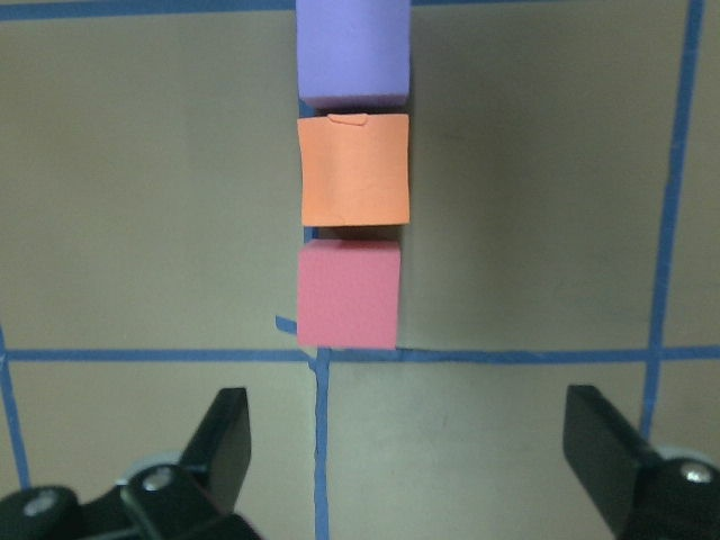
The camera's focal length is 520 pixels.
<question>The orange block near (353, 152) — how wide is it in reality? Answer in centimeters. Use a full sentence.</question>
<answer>Side to side, the width of the orange block near (353, 152) is about 6.0 centimeters.</answer>
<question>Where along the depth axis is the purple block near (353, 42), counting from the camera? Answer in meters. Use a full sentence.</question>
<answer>The range from the camera to the purple block near (353, 42) is 0.276 meters.</answer>
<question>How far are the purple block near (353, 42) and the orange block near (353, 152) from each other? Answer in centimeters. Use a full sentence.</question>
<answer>The vector from the purple block near (353, 42) to the orange block near (353, 152) has a length of 5.8 centimeters.</answer>
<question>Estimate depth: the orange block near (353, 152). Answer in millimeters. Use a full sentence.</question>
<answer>The range from the camera to the orange block near (353, 152) is 298 millimeters.</answer>
